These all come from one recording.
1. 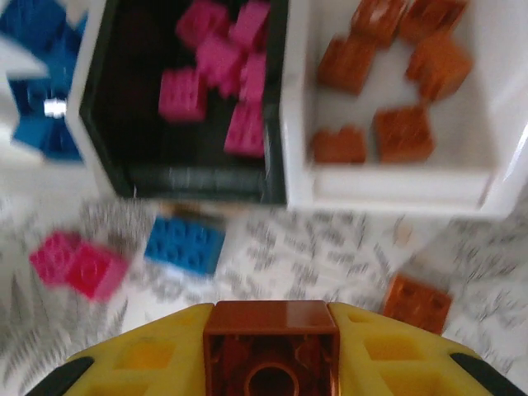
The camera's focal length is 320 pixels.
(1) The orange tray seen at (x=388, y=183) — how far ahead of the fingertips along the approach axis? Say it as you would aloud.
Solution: Nine centimetres.
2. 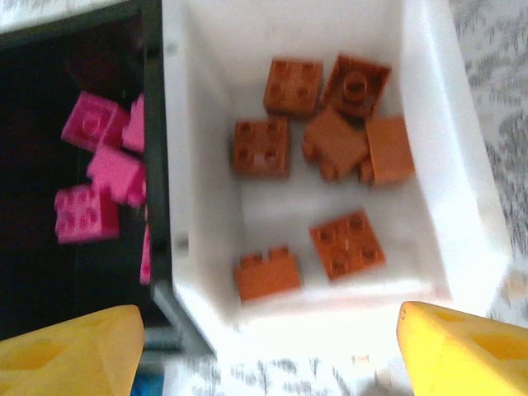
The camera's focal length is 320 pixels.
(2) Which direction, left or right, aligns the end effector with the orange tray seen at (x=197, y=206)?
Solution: Left.
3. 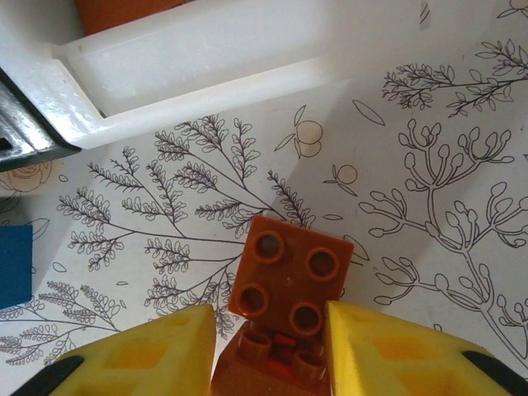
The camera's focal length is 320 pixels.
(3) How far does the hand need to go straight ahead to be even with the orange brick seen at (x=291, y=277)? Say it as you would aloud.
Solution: One centimetre.
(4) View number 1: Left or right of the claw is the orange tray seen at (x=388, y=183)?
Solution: Right.
